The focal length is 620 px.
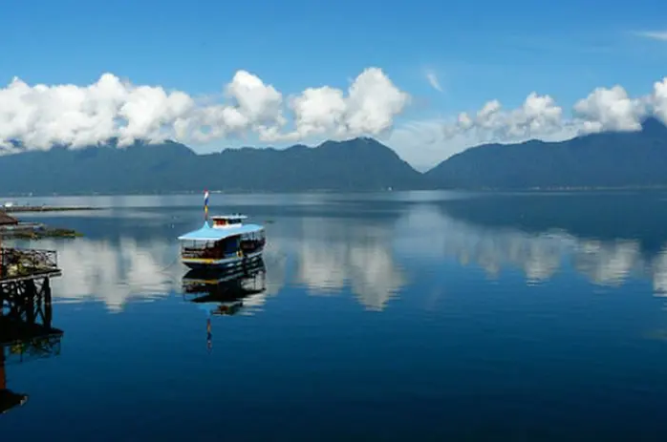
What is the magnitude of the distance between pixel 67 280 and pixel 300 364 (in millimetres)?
45686

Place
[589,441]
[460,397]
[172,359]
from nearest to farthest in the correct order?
[589,441] → [460,397] → [172,359]

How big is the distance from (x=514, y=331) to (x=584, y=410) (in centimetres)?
1565

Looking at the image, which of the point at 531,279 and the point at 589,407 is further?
the point at 531,279

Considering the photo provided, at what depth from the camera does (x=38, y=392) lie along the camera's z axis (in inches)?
1399

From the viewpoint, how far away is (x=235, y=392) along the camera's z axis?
3484 centimetres

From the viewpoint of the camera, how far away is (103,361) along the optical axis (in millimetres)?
41374

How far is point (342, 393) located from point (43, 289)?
3399cm

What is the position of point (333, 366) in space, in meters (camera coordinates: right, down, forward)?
(0.03, 9.31, 39.53)

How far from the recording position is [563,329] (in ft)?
158

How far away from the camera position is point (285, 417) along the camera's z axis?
3161cm

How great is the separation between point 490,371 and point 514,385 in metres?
2.61

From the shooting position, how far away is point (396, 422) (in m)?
30.7

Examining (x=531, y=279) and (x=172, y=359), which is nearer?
(x=172, y=359)

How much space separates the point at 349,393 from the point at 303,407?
2.95 m

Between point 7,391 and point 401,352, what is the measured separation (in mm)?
24495

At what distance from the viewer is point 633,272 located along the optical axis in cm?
7650

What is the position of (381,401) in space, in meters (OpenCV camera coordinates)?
(2.61, 9.79, 33.40)

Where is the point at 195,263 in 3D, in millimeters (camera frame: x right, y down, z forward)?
(-17001, 5187, 75937)

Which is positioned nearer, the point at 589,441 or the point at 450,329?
the point at 589,441

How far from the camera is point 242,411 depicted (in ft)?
106

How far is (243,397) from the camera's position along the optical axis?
34.1 metres

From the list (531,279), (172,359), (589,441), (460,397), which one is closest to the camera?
(589,441)
